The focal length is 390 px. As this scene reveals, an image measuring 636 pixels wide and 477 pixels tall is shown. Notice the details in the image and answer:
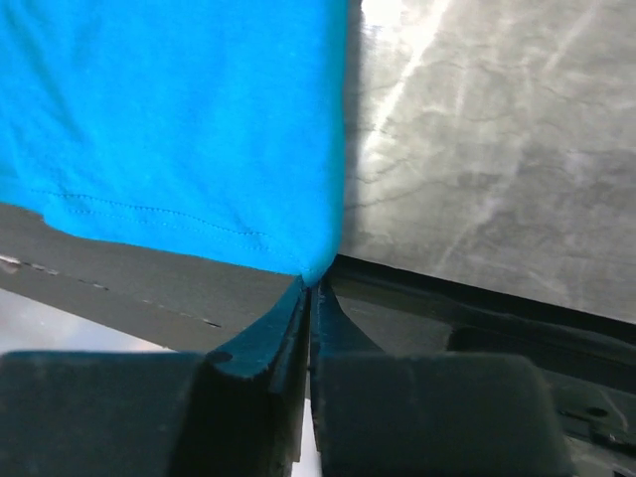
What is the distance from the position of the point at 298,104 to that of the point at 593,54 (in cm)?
6.2

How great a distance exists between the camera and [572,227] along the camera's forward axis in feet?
0.32

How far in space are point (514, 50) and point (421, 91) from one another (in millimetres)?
20

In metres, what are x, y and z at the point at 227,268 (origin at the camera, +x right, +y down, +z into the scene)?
(-0.042, 0.014, 0.167)

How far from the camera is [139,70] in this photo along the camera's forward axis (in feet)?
0.36

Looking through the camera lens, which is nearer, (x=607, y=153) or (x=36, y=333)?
(x=607, y=153)

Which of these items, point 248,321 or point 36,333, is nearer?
point 248,321

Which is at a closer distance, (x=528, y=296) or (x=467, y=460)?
(x=467, y=460)

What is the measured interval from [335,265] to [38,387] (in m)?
0.11

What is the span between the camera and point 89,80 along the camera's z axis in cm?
12.0

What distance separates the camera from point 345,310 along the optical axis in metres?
0.16

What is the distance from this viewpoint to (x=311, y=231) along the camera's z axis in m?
0.12

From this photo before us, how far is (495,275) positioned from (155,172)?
0.12 metres

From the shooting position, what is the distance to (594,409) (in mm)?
132

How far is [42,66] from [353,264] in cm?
12.0

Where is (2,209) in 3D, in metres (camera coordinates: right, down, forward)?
(-0.176, -0.015, 0.211)

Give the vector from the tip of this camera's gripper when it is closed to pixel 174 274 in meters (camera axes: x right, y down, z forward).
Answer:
(-0.067, 0.000, 0.037)

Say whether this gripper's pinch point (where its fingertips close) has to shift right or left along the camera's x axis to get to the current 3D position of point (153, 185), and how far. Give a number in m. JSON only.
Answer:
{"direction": "left", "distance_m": 0.055}

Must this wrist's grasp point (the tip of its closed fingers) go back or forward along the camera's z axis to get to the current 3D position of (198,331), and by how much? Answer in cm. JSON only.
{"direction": "forward", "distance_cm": 6.6}

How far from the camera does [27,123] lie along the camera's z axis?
0.14 metres

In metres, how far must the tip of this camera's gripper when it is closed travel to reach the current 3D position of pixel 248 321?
0.06

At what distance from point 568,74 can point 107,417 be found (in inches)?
3.61

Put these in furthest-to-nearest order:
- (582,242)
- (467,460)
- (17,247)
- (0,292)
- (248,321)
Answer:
(0,292) > (17,247) > (248,321) > (582,242) > (467,460)

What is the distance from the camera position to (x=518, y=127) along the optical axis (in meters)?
0.09

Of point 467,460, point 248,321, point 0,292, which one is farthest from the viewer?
point 0,292

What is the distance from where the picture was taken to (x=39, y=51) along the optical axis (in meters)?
0.12

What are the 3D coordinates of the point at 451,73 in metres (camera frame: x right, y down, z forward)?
(0.027, -0.035, 0.084)
